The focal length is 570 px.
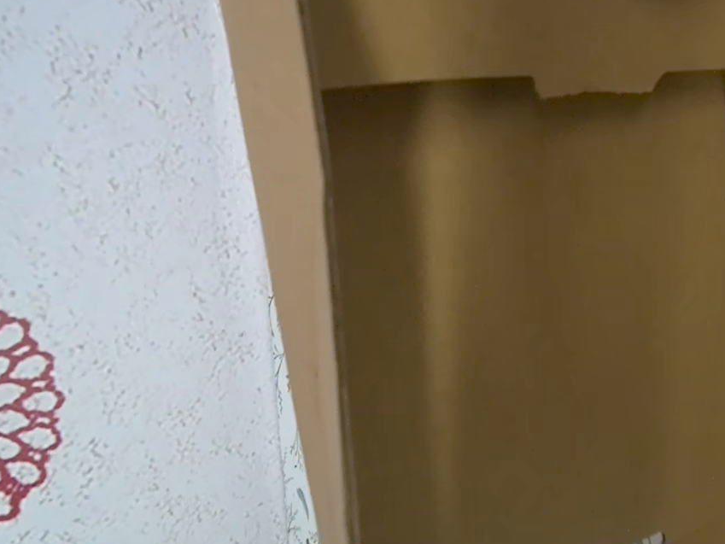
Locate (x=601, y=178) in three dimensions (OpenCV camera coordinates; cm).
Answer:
(6.1, -2.2, 14.8)

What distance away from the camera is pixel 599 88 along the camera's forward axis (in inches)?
4.96

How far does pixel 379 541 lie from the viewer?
124 millimetres

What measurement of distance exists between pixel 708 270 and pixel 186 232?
15.83 inches

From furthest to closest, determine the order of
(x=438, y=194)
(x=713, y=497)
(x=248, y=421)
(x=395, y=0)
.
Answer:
1. (x=248, y=421)
2. (x=713, y=497)
3. (x=438, y=194)
4. (x=395, y=0)

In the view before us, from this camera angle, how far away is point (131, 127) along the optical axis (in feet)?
1.477

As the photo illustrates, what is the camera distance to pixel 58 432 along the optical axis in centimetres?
44.6

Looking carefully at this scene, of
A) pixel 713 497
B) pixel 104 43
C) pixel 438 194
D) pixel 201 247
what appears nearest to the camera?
pixel 438 194

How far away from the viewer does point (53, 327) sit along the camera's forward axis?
17.20 inches

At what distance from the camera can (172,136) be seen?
467 mm

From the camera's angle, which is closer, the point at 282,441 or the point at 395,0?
the point at 395,0

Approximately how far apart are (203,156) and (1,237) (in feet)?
0.516

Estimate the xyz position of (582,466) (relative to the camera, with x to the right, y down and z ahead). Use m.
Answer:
(0.057, 0.048, 0.145)

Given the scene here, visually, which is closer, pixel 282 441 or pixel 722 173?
pixel 722 173

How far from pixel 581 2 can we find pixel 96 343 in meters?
0.436

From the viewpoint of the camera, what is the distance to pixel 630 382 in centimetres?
15.3

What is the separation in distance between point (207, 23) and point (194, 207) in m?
0.136

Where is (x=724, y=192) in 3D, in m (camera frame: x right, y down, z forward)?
(0.106, -0.021, 0.169)

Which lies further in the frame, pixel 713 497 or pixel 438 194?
pixel 713 497

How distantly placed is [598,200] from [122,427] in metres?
0.438

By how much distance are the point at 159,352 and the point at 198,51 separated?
0.231 metres

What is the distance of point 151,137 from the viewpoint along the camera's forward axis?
460mm

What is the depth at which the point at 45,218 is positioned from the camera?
16.80 inches
